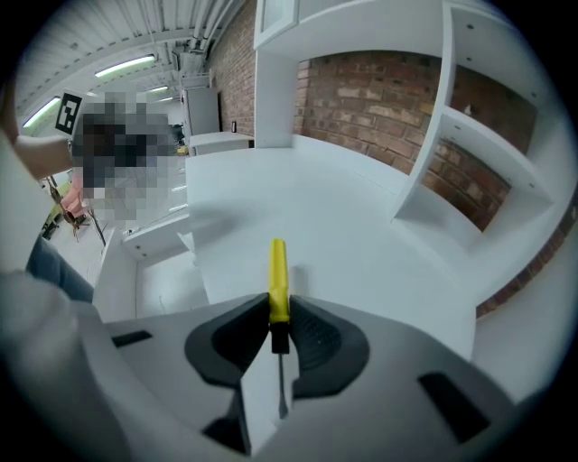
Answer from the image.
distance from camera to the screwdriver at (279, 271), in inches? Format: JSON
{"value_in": 5}
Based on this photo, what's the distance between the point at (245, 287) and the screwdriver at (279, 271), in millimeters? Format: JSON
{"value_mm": 58}
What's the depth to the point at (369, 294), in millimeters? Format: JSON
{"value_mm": 149}
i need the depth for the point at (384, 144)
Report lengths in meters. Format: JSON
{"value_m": 0.42}
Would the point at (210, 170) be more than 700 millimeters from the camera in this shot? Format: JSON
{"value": false}
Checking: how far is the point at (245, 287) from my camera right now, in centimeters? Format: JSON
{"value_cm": 15}
